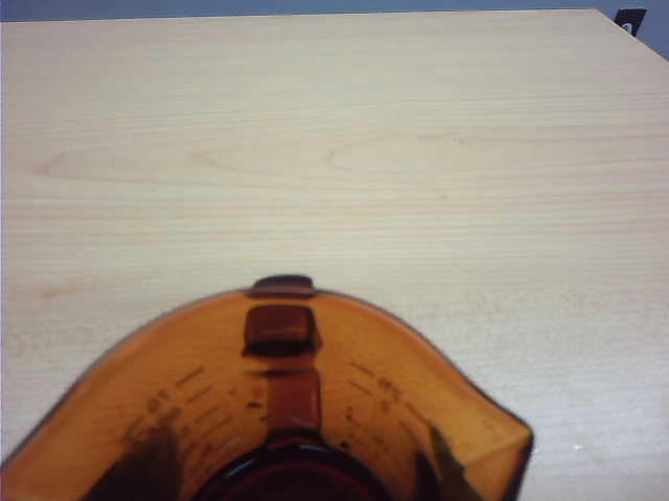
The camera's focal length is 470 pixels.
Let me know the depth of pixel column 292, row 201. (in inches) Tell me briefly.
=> In camera coordinates, pixel column 292, row 201 has a depth of 7.7 in.
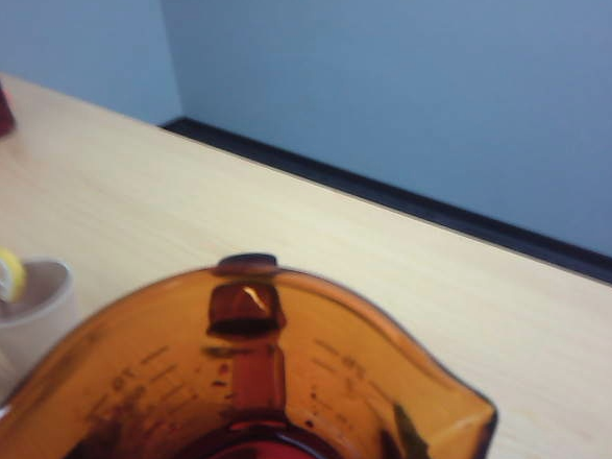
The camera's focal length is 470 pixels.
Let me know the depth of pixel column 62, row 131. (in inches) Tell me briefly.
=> In camera coordinates, pixel column 62, row 131 has a depth of 33.0 in.
